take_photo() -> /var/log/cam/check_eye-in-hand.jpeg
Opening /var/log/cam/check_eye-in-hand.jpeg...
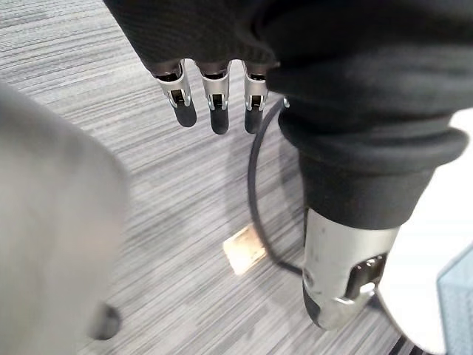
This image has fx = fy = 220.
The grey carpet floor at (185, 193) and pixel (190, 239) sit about 12.2 cm from each other.
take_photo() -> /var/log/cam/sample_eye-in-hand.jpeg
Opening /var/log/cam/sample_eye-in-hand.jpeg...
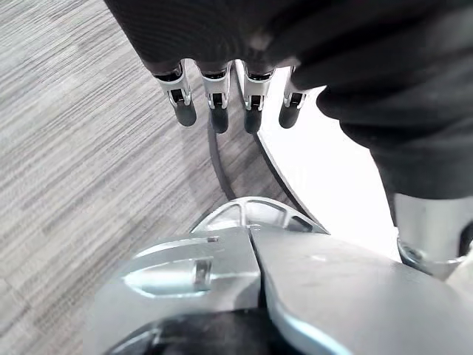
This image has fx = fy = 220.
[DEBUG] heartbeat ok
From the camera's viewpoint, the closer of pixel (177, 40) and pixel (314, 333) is pixel (314, 333).
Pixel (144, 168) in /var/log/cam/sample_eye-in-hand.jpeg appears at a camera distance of 54.3 cm.
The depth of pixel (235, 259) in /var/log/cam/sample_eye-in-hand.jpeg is 7.3 cm.
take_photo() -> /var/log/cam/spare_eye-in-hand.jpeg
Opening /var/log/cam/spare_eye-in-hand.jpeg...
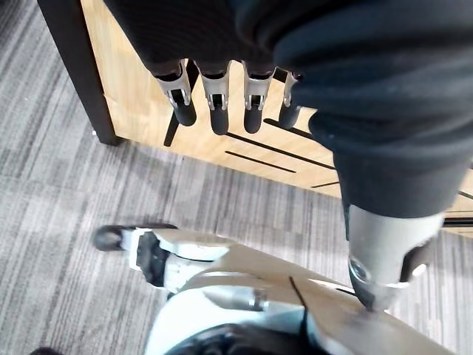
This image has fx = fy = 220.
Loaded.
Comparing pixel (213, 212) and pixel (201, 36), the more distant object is pixel (213, 212).
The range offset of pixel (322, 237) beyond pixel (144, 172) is 19.7 cm.
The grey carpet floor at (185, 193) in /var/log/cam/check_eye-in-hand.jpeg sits 58.4 cm from the camera.
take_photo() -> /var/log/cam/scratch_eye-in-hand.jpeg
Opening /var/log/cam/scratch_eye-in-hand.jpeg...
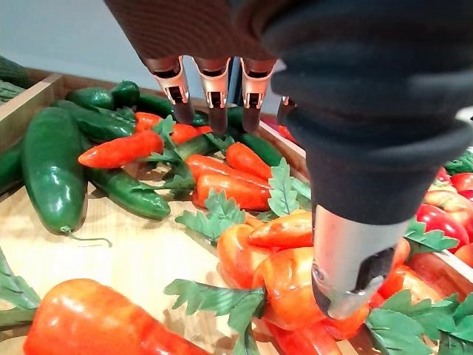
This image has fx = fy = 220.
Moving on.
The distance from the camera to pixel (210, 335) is 15.4 cm.
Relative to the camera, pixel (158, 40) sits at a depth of 8.4 cm.
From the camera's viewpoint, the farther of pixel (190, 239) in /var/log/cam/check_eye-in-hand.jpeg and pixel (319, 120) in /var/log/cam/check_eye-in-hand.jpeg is pixel (190, 239) in /var/log/cam/check_eye-in-hand.jpeg.
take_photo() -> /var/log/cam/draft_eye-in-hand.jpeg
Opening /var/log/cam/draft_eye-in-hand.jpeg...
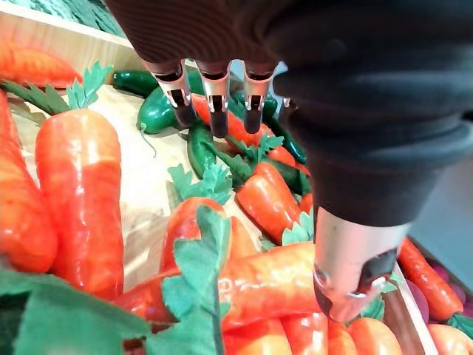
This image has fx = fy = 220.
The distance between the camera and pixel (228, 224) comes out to 13.0 cm.
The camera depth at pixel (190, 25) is 7.1 cm.
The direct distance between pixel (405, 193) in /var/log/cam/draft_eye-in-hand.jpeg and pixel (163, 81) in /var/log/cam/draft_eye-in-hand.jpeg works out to 12.7 cm.
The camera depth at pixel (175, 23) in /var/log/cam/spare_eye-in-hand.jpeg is 7.0 cm.
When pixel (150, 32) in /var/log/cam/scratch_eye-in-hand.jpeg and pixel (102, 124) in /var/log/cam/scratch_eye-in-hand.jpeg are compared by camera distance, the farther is pixel (102, 124) in /var/log/cam/scratch_eye-in-hand.jpeg.
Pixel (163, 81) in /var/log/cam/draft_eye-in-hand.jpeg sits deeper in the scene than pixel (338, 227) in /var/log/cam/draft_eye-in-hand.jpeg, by 6.6 cm.
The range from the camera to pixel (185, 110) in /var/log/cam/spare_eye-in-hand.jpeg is 15.9 cm.
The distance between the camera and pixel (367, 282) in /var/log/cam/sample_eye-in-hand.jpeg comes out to 6.1 cm.
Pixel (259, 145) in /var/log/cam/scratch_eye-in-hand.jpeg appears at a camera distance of 38.3 cm.
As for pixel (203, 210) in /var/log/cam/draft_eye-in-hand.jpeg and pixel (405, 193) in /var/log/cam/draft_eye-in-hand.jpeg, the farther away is pixel (203, 210) in /var/log/cam/draft_eye-in-hand.jpeg.
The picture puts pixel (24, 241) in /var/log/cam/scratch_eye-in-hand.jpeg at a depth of 18.1 cm.
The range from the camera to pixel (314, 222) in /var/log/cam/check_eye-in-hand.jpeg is 8.3 cm.
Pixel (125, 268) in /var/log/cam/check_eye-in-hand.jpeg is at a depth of 51.7 cm.
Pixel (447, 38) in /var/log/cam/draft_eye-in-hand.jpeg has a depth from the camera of 3.9 cm.
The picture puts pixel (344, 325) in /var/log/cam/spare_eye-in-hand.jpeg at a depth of 8.7 cm.
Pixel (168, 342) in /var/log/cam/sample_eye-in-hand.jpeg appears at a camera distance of 6.6 cm.
